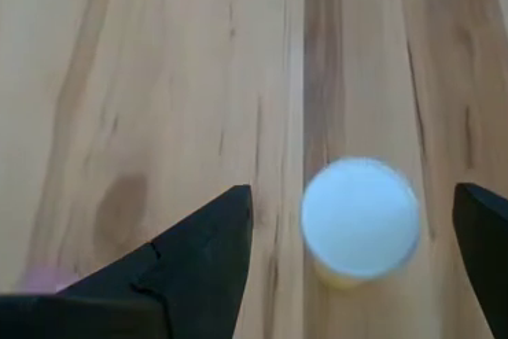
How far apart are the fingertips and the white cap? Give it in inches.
0.5 inches.
